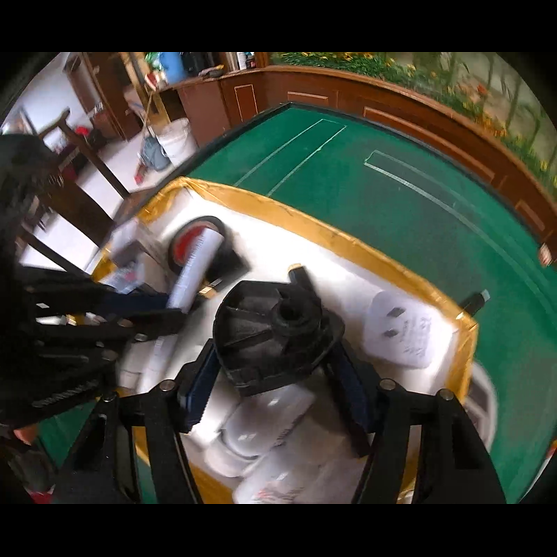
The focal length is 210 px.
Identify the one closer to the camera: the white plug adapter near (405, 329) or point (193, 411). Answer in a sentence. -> Comparing the white plug adapter near (405, 329) with point (193, 411), the nearer to the camera is point (193, 411).
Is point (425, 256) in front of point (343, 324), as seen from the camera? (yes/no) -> no
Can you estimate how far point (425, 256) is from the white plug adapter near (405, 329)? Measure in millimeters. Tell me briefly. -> Straight-line distance, the white plug adapter near (405, 329) to point (425, 256): 106mm.
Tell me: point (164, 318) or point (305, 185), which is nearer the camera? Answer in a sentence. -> Point (164, 318) and point (305, 185) differ in depth, and the closer of them is point (164, 318).
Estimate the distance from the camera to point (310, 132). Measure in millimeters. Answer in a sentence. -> Point (310, 132) appears at a camera distance of 260mm.
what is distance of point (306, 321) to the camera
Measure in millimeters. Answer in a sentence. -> From the lens, point (306, 321) is about 98mm away.
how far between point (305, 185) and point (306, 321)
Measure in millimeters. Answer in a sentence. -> The vector from point (305, 185) to point (306, 321) has a length of 168mm.
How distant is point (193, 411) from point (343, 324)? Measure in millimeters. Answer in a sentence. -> The segment joining point (343, 324) and point (193, 411) has a length of 82mm.
